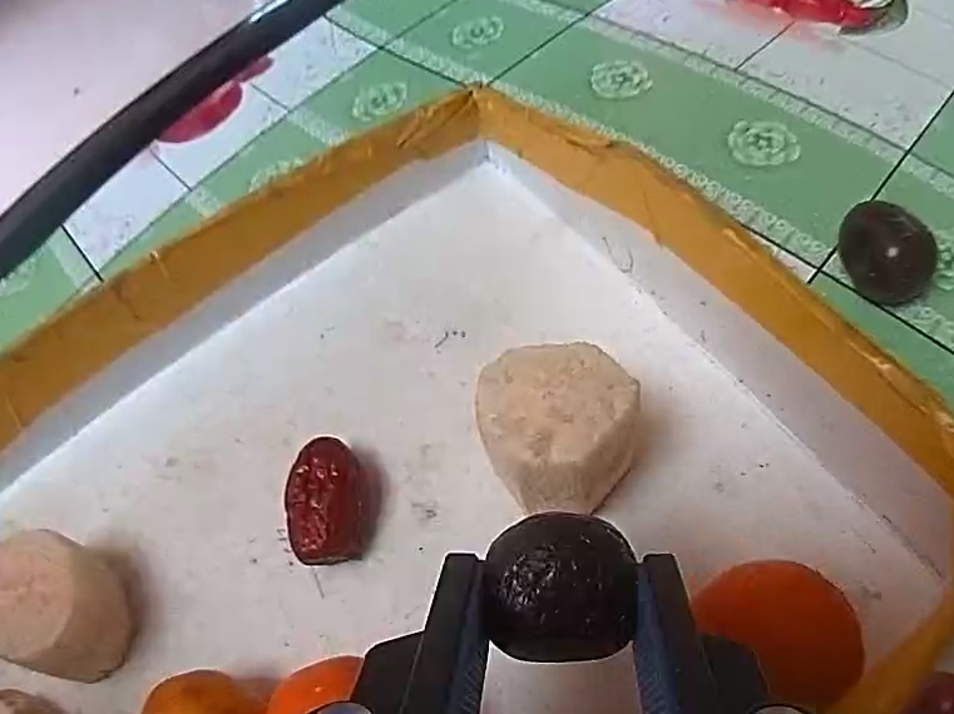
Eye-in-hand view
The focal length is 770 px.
Operator: To crop away whatever lies beyond the red date, on the side opposite the beige block at pixel 557,426, which edge of the image would you trim, left or right?
Robot: Left
Operator: Scanning sideways across the image, starting from which edge, right or left, would the red date turn up sooner?
Robot: Left
Operator: Scanning upward from the bottom edge of the image, which of the orange at pixel 789,626 or the red date do you hit first?
Robot: The orange
Operator: Suppose the beige block at pixel 557,426 is centered in the frame; which way should the camera turn to center the orange at pixel 789,626 instead, right or left?
Robot: Right
